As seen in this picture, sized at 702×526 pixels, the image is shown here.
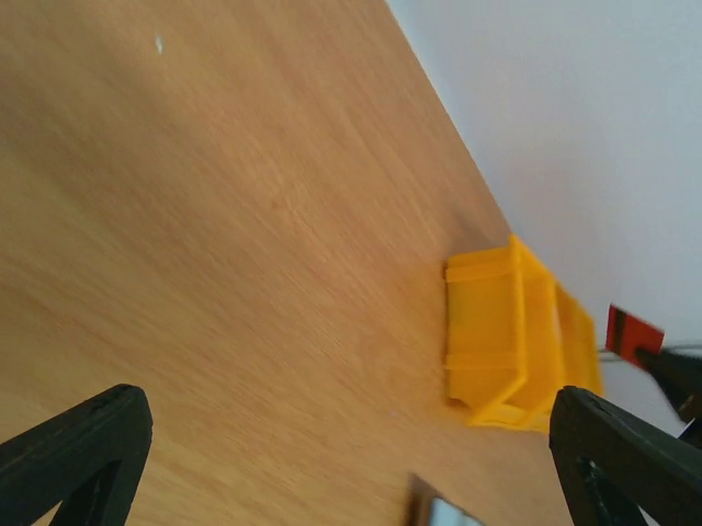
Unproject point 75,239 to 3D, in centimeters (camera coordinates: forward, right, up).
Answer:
(18.2, -11.6, 0.9)

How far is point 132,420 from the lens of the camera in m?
0.088

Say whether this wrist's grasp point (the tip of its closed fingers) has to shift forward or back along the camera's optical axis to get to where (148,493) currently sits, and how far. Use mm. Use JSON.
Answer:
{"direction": "forward", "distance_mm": 90}

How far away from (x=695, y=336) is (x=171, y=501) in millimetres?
945

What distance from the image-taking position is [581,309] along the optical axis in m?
0.617

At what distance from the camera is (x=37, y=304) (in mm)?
167

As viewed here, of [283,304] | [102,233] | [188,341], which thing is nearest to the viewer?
[102,233]

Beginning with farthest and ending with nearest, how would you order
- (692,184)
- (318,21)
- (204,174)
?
1. (692,184)
2. (318,21)
3. (204,174)

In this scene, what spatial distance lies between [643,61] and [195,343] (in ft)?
1.778

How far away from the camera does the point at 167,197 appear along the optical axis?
0.219m

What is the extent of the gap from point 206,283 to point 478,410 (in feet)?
0.897

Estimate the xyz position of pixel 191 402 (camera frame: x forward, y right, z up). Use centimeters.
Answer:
(20.9, -7.6, -7.0)

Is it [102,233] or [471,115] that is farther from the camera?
[471,115]

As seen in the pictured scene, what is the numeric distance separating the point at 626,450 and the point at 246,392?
0.651ft

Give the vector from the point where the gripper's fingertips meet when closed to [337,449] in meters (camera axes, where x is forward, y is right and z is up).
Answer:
(0.186, -0.007, -0.091)

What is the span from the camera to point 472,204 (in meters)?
0.559

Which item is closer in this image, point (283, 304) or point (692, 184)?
point (283, 304)

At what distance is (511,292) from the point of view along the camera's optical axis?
15.63 inches

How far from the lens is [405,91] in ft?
1.525

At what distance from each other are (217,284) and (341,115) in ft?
0.640

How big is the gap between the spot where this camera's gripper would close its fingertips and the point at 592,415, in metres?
0.048

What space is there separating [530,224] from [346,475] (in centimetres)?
54.5

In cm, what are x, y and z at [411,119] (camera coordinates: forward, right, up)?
(46.4, 7.0, 15.1)

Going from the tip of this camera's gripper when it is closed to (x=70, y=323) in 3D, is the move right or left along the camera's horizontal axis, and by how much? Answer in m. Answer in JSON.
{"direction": "left", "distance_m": 0.114}

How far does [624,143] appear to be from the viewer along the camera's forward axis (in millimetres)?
545

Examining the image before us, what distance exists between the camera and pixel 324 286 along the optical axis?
11.87 inches
